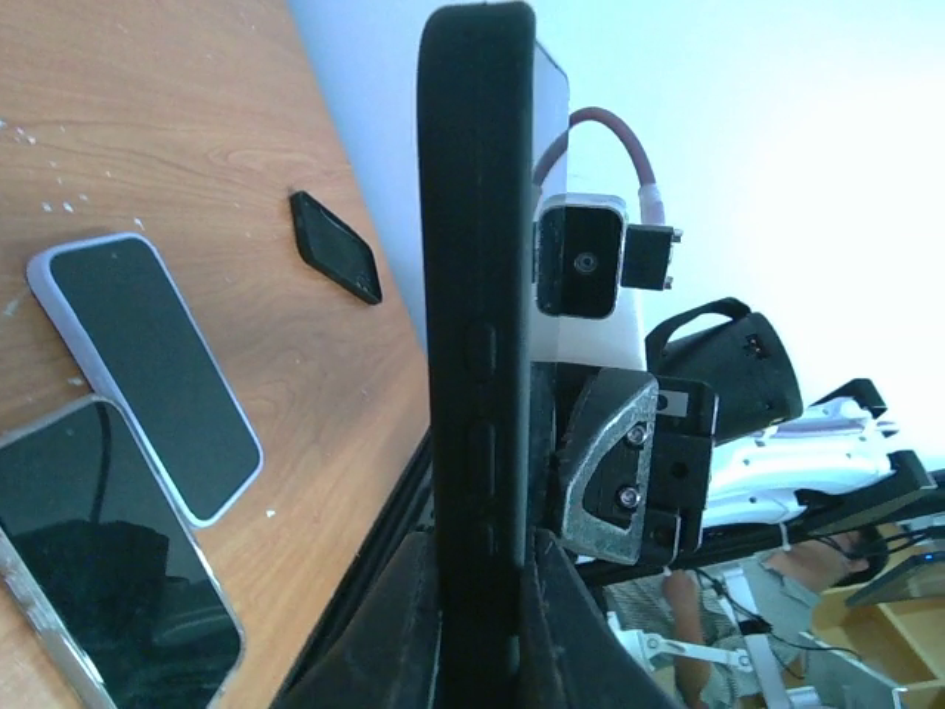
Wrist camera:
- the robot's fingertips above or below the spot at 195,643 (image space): above
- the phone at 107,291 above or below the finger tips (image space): above
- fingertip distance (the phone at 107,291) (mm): 260
